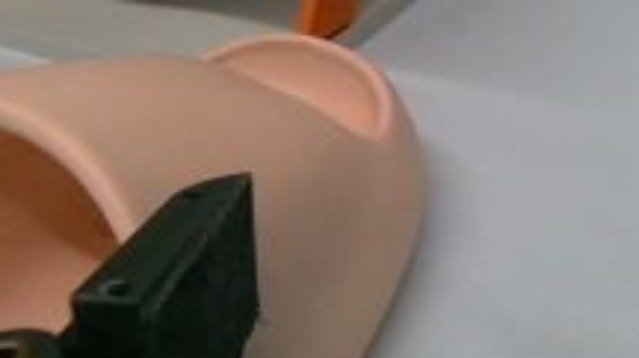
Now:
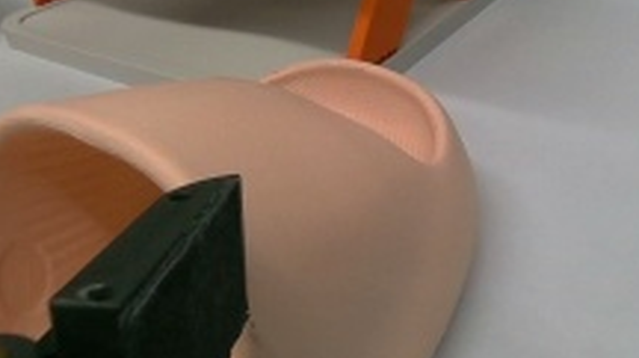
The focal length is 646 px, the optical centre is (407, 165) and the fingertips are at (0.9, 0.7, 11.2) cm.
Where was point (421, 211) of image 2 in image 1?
[362, 186]
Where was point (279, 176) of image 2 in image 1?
[203, 153]
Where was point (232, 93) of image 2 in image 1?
[160, 69]
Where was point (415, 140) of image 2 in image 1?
[358, 115]
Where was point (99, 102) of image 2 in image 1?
[4, 78]
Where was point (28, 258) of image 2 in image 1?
out of view
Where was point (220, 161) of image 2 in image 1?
[135, 139]
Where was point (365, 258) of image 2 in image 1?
[297, 236]
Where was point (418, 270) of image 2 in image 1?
[358, 247]
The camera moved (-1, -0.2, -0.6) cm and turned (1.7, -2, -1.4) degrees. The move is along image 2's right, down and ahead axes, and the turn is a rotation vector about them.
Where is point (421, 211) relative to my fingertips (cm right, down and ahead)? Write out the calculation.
Same point in image 1: (362, 186)
Lens distortion: small
Corrected for the turn = (362, 186) rotated by (-1.7, 2, 1.4) degrees = (384, 204)
Disparity in x = 384 - 421 = -37 px
Pixels from centre = 384 - 407 = -23 px
Depth = (focal length * move right - pixels from centre * move ahead) / disparity = (646 * (-1) - (-23) * (-0.6)) / (-37) = (-646 - 13.8) / (-37) = -659.8 / (-37) = 17.8 cm
Right of the camera = (x - centre x) * depth / focal length = (421 - 407) * 17.8 / 646 = 0.4 cm
Down from the camera = (y - centre y) * depth / focal length = (211 - 165) * 17.8 / 646 = 1.3 cm
Offset = (right, down, depth) - fingertips = (0.4, 1.3, 17.8) - (0.9, 0.7, 11.2) = (-0.5, 0.6, 6.6) cm
Between the fingers? no
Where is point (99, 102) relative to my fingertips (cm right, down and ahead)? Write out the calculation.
Same point in image 1: (4, 78)
Lens distortion: small
Corrected for the turn = (4, 78) rotated by (-1.7, 2, 1.4) degrees = (38, 90)
Disparity in x = 38 - 99 = -61 px
Pixels from centre = 38 - 407 = -369 px
Depth = (focal length * move right - pixels from centre * move ahead) / disparity = (646 * (-1) - (-369) * (-0.6)) / (-61) = (-646 - 221.4) / (-61) = -867.4 / (-61) = 14.2 cm
Right of the camera = (x - centre x) * depth / focal length = (99 - 407) * 14.2 / 646 = -6.8 cm
Down from the camera = (y - centre y) * depth / focal length = (102 - 165) * 14.2 / 646 = -1.4 cm
Offset = (right, down, depth) - fingertips = (-6.8, -1.4, 14.2) - (0.9, 0.7, 11.2) = (-7.7, -2.1, 3.0) cm
Between the fingers? no
